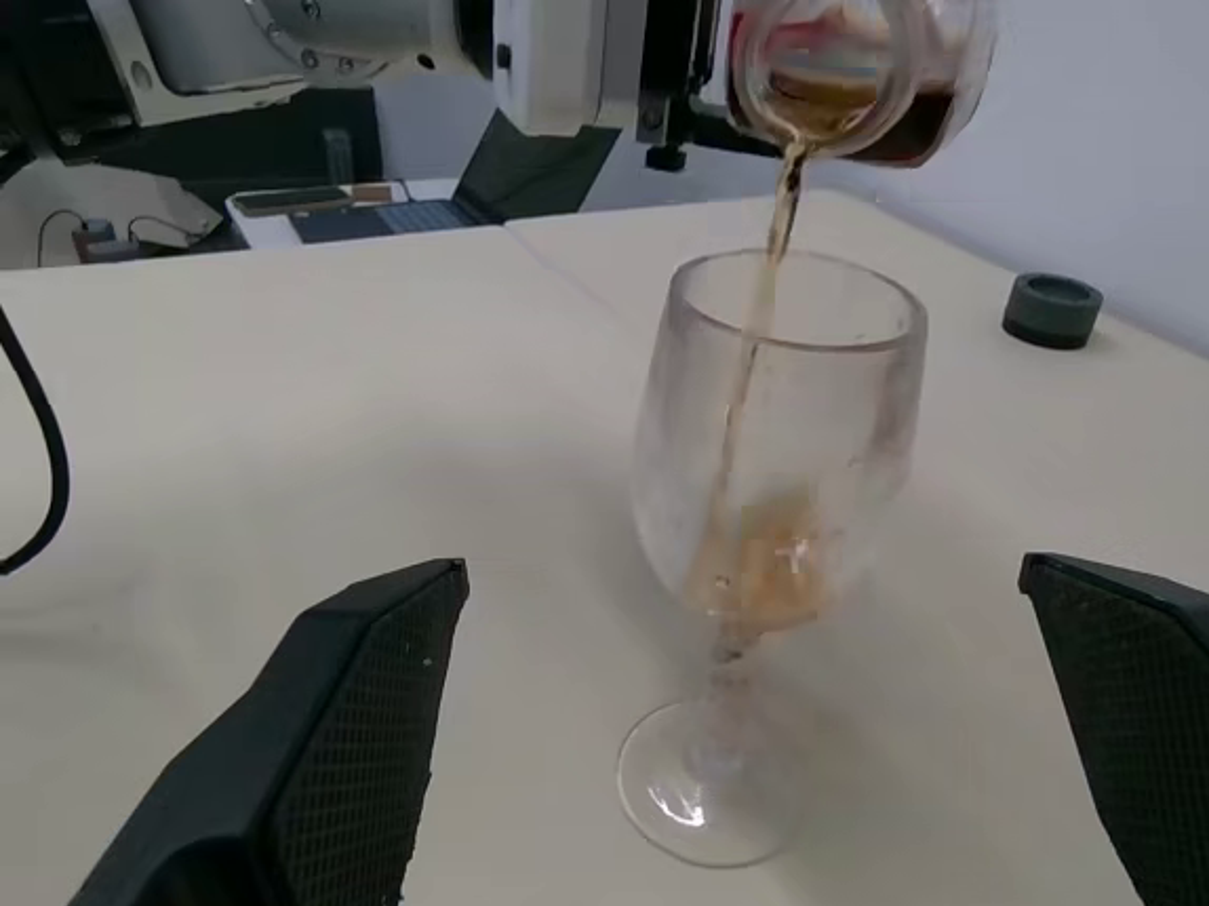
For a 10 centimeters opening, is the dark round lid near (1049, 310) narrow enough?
Yes
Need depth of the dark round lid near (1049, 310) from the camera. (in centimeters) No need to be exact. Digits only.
59
